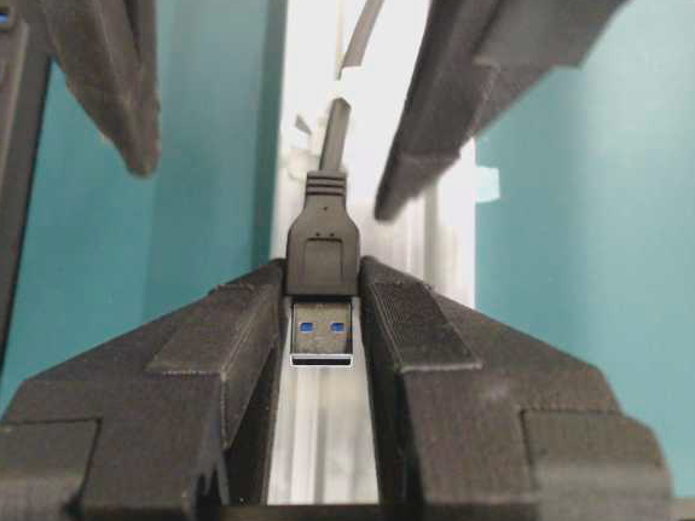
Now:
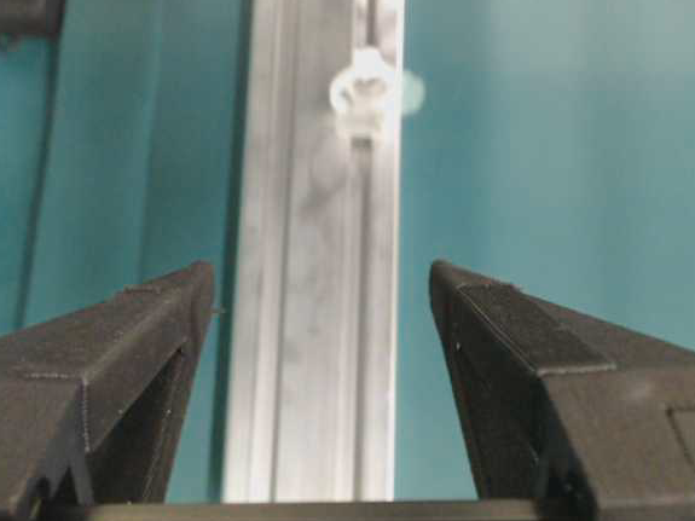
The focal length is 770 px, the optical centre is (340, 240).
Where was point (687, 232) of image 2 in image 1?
out of view
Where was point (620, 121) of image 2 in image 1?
out of view
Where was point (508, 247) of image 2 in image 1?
out of view
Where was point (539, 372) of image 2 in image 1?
on the gripper
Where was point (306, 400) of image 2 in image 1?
out of view
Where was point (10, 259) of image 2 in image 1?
out of view
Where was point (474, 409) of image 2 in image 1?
on the gripper
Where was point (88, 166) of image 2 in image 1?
out of view
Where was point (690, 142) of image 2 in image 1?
out of view
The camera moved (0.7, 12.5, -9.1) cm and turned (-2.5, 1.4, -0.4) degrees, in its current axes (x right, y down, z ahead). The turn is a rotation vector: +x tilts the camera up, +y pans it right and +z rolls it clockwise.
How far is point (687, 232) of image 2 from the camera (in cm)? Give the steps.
Match in image 1: out of view, so can't triangulate
Depth by eye ≈ 31.4 cm
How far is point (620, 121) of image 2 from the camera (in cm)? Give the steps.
Match in image 1: out of view, so can't triangulate
Depth by eye ≈ 32.5 cm
